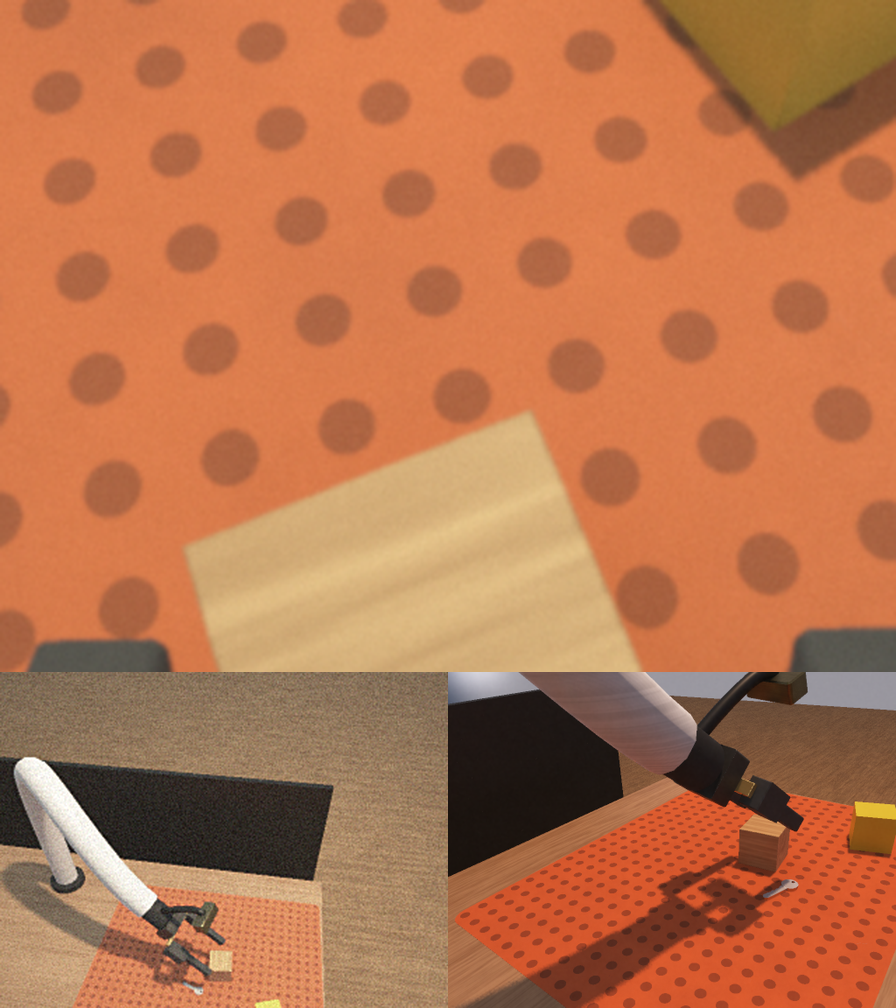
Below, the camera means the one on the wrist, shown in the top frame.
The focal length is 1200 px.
0.2 m: is the block near [430, 648] farther than that from the camera?
A) Yes B) No
Answer: B
Depth reading at point [285, 670]?
A) 0.256 m B) 0.150 m
Answer: B
Determine whether point [616, 588] is located at a distance greater than 0.08 m from the camera.
A) Yes B) No
Answer: A
Find the distance between the block near [430, 648] and point [616, 588].
A) 0.057 m B) 0.017 m C) 0.031 m D) 0.103 m
Answer: A
From this vantage point, how far off is point [621, 143]?
A) 0.228 m B) 0.136 m C) 0.081 m
Answer: A
From where this photo was taken, how far away is point [648, 45]?
A) 0.030 m B) 0.235 m C) 0.060 m D) 0.119 m
Answer: B
